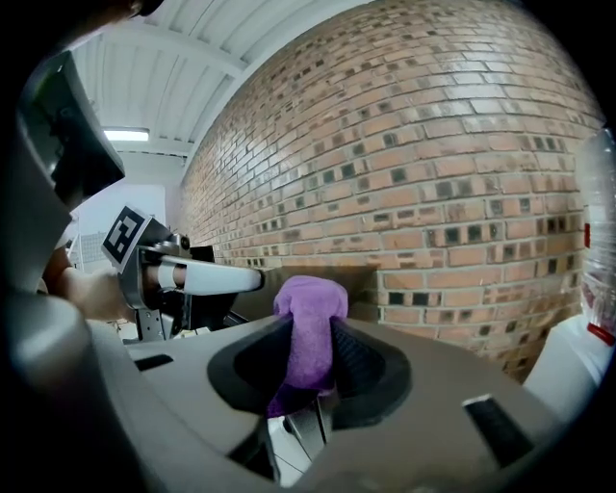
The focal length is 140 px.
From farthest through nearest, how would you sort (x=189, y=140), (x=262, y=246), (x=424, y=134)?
1. (x=189, y=140)
2. (x=262, y=246)
3. (x=424, y=134)

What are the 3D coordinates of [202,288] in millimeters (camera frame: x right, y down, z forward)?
(-101, 43, 116)

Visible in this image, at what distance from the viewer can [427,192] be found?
1.037ft

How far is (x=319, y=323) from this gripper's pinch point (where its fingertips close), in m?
0.020

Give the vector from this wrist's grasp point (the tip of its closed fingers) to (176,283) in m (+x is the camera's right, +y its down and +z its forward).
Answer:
(-0.125, -0.012, 0.005)

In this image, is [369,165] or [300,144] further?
[300,144]

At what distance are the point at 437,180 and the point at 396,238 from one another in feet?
0.656

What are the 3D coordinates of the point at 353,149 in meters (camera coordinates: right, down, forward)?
(0.145, -0.304, 0.415)

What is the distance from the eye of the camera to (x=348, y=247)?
47.2 cm

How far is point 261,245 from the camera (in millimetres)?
741

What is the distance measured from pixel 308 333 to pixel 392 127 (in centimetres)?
53.8

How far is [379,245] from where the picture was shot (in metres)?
0.413

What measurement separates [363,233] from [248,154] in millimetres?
772

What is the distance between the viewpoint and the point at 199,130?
1486 mm

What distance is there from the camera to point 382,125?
1.144 feet

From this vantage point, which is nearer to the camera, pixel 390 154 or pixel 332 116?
pixel 390 154

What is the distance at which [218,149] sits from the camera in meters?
0.977

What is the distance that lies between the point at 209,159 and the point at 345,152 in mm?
1369

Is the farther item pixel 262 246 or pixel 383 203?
pixel 262 246

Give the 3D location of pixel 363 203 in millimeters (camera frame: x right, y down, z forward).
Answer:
(168, -122, 426)

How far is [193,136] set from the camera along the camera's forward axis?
155.2cm

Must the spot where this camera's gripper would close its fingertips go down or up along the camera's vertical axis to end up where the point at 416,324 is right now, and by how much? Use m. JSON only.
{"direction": "down", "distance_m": 0.208}

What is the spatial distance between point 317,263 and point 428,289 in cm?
38.4

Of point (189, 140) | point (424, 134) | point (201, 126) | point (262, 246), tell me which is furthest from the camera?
point (189, 140)

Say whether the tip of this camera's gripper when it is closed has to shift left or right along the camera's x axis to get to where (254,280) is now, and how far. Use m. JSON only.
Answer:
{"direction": "left", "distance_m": 0.049}

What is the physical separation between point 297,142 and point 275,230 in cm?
40.2

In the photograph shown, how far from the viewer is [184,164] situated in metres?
1.840
